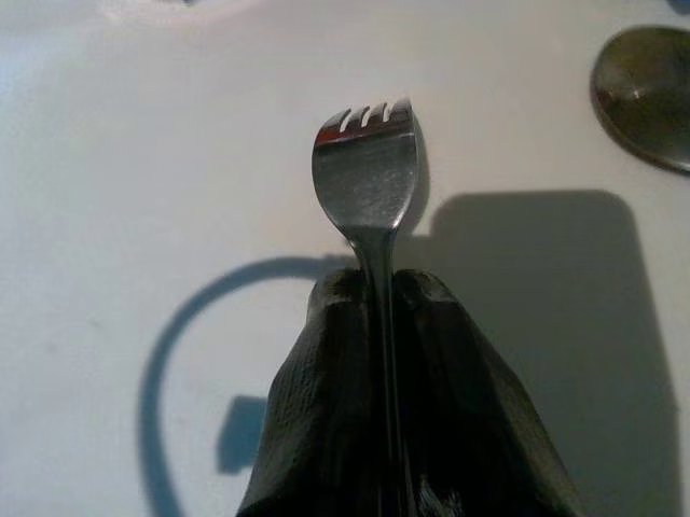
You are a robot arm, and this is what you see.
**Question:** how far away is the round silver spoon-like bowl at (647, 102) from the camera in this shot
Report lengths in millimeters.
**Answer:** 126 millimeters

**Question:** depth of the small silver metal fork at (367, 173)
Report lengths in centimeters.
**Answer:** 12.2 centimeters

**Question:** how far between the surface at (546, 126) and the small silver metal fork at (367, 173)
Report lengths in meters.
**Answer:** 0.056 meters

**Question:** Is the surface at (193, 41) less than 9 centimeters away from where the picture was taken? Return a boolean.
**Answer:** false

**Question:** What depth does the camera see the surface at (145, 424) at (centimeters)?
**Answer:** 11.0 centimeters

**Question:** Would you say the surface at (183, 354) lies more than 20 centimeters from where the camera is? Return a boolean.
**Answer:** false

